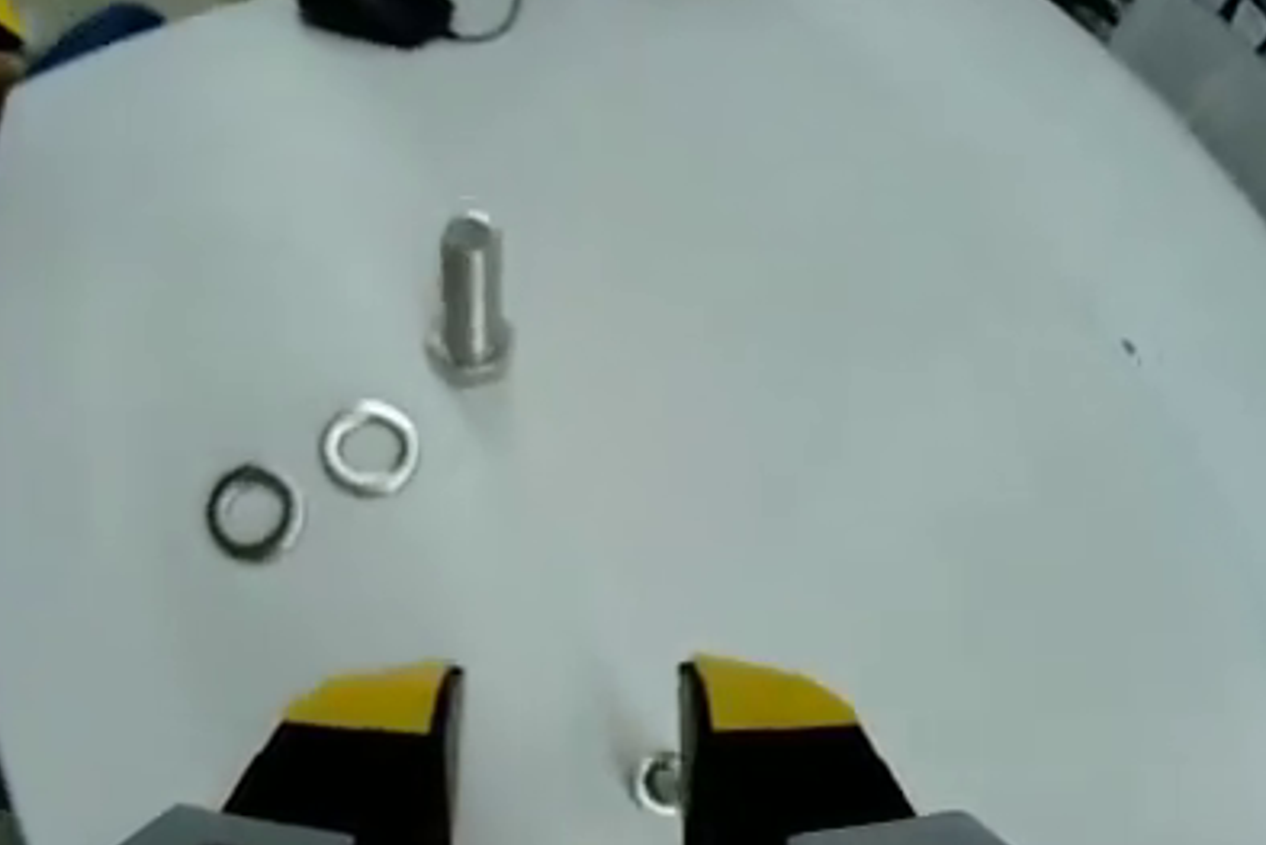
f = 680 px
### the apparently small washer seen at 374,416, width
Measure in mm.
The span of the apparently small washer seen at 374,416 from edge to edge is 34 mm.

